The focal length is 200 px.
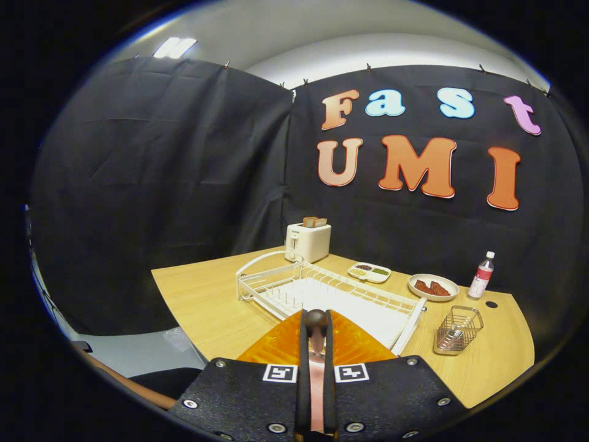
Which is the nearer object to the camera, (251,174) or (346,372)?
(346,372)

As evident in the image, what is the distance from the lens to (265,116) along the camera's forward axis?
115.8 cm

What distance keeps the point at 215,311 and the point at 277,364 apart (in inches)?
17.36

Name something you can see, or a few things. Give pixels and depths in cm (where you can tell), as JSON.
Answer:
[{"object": "bowl", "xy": [432, 286], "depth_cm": 52.1}, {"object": "small wire basket", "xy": [458, 329]}, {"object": "little divided dish", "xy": [369, 272], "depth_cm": 66.3}, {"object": "wooden table", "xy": [198, 301], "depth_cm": 45.0}, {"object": "white toaster", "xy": [307, 242], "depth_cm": 71.5}, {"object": "dish rack", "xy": [297, 285], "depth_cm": 56.4}]

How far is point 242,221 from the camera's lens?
1.172m

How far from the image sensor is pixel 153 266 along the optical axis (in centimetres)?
88.4

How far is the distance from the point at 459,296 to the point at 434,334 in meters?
0.280

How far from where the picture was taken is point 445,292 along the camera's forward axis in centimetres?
47.1

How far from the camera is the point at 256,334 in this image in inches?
13.70

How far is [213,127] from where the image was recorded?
0.972 m

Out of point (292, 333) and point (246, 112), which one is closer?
point (292, 333)

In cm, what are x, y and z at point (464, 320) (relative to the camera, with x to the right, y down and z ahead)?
(34.3, 23.2, 24.7)

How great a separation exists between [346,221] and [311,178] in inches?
15.01

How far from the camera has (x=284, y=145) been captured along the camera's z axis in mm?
1268

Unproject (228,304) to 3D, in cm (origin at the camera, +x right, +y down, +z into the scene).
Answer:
(-17.3, 24.1, 45.3)

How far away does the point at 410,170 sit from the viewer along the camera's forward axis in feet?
2.468

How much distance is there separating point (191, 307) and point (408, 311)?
0.550 meters

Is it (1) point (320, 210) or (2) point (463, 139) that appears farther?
(1) point (320, 210)
